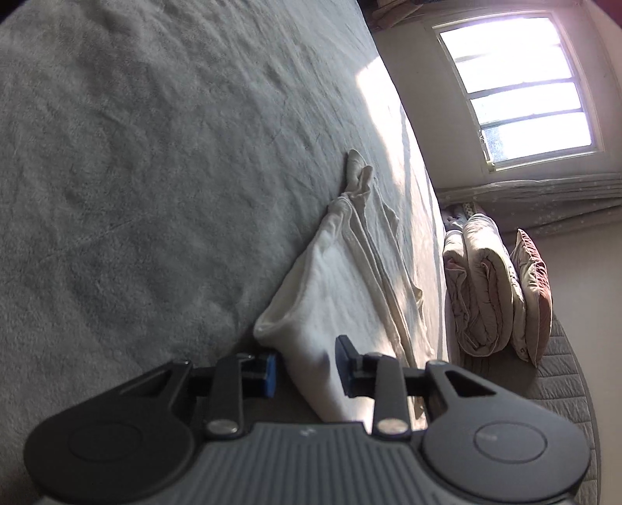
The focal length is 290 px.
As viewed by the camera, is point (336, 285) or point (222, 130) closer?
point (222, 130)

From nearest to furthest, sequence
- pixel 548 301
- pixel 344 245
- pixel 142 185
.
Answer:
pixel 142 185
pixel 344 245
pixel 548 301

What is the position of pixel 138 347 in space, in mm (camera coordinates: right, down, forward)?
(-61, 27, 91)

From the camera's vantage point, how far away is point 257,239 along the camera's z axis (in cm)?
15.9

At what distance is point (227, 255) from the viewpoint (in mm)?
137

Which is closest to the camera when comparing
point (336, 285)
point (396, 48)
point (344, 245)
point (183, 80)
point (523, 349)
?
point (183, 80)

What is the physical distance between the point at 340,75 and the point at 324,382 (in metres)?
0.446

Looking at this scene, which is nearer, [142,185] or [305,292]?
[142,185]

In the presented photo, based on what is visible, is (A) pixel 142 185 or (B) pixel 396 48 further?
(B) pixel 396 48

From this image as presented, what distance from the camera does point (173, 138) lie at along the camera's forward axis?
4.51 inches

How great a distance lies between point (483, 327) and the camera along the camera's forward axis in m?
1.066

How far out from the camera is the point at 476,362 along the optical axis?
3.741ft

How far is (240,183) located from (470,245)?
1.166m

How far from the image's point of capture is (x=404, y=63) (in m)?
1.886

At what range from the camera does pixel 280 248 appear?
0.175 m

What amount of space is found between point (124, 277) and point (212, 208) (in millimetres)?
57

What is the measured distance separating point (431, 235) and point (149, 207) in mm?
921

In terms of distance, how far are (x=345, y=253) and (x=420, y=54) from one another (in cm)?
256.9

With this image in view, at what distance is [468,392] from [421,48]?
2.723m

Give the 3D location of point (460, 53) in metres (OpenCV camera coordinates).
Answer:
(1.359, -1.938, 1.738)

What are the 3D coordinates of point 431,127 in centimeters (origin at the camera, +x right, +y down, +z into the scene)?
(107.3, -125.2, 210.1)

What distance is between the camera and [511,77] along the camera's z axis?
1.632 m

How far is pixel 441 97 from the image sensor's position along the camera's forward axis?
1.942m
